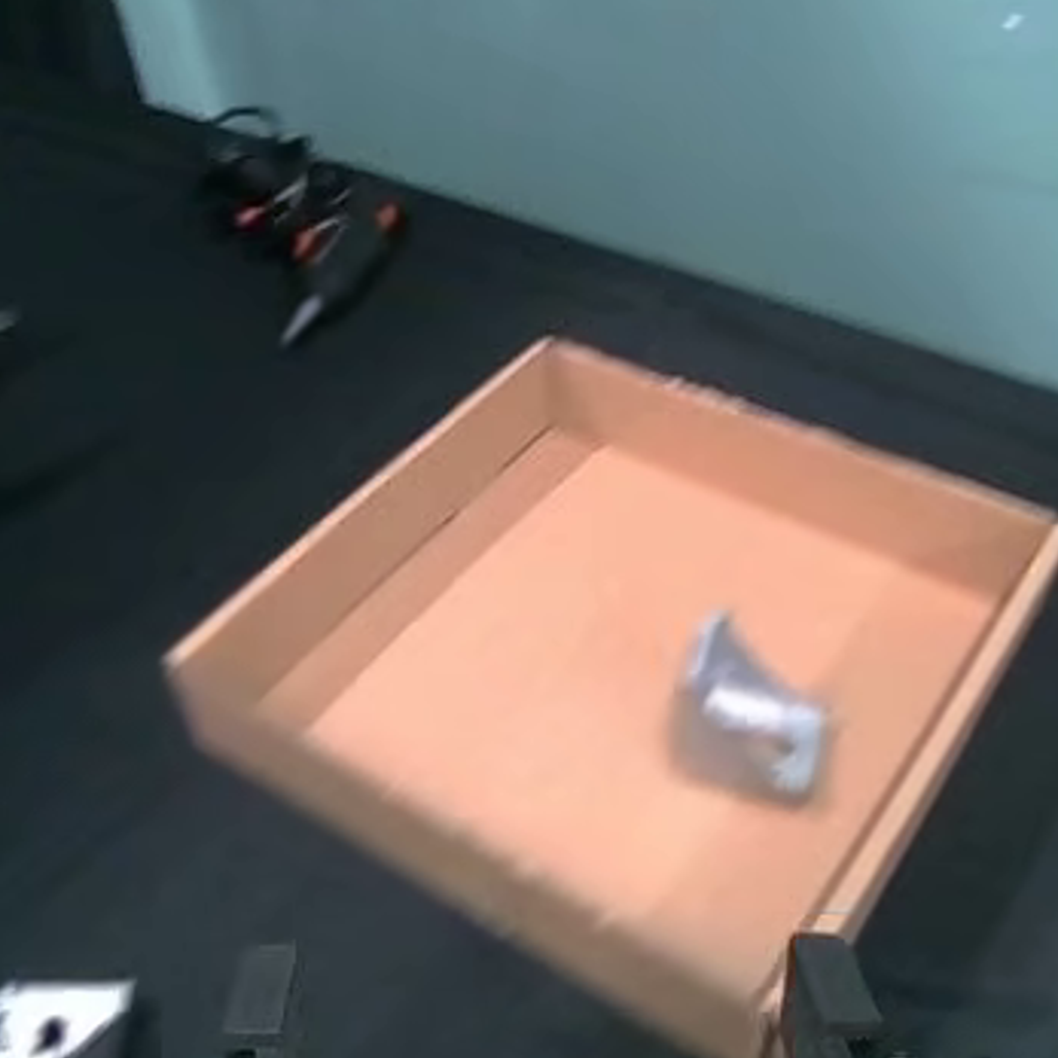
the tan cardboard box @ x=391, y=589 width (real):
20.3 cm
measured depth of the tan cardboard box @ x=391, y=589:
42.7 cm
